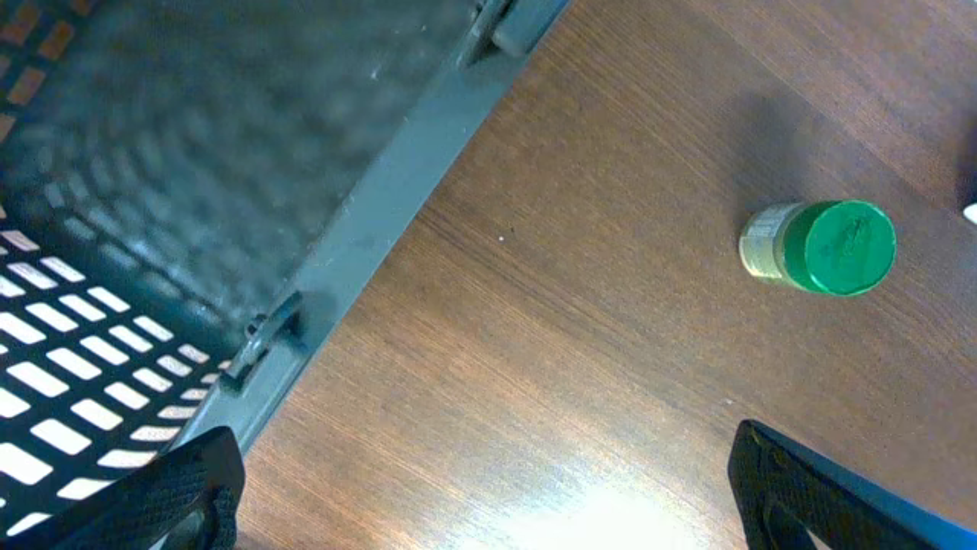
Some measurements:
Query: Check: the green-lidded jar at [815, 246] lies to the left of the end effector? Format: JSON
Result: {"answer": false}
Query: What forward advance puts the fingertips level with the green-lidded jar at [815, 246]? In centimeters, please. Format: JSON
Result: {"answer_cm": 24.2}
